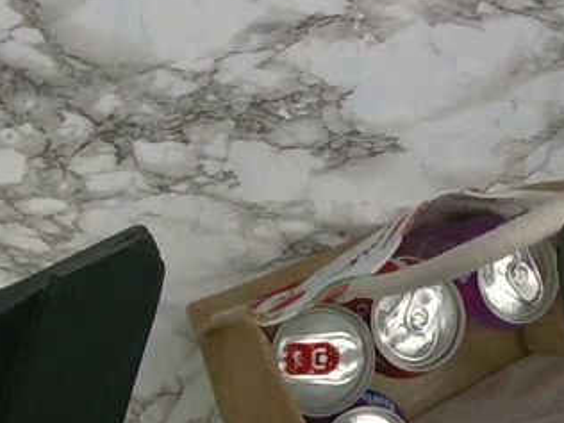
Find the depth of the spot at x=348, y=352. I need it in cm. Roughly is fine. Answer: ~34 centimetres.
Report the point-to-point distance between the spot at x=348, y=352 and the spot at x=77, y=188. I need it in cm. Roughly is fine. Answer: ~21 centimetres.
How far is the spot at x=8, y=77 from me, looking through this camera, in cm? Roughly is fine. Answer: ~44 centimetres.
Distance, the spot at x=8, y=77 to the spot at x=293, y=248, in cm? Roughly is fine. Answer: ~20 centimetres.
